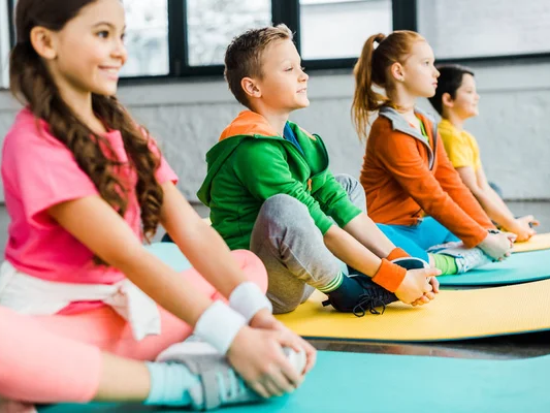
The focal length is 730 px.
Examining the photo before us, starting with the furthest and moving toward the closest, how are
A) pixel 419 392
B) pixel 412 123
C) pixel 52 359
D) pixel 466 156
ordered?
pixel 466 156, pixel 412 123, pixel 419 392, pixel 52 359

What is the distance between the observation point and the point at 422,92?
83.9 inches

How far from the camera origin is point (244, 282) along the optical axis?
1020 mm

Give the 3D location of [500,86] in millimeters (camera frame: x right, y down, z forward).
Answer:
(1278, -680, 4108)

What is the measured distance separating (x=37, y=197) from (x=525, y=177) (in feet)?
12.1

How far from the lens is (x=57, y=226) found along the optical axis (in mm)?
946

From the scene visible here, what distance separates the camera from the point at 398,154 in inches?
79.8

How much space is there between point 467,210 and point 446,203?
0.29 metres

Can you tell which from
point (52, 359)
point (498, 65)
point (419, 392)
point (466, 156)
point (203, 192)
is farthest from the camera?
point (498, 65)

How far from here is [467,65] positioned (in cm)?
416

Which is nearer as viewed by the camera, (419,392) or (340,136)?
(419,392)

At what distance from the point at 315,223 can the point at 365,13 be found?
128 inches

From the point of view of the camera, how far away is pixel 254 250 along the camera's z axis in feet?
4.79

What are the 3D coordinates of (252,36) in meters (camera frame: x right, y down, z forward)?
(-0.05, -0.39, 1.66)

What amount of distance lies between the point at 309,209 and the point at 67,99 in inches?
25.5

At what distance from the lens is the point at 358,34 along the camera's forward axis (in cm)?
451

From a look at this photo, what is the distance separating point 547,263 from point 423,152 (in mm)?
464

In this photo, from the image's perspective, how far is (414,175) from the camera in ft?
6.62

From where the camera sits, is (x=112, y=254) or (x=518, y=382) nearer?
(x=112, y=254)

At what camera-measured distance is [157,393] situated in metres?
0.95

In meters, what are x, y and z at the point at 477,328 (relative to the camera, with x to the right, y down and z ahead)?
(0.39, 0.23, 1.40)

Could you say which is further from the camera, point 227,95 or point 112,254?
point 227,95

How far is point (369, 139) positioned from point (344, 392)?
3.86 feet
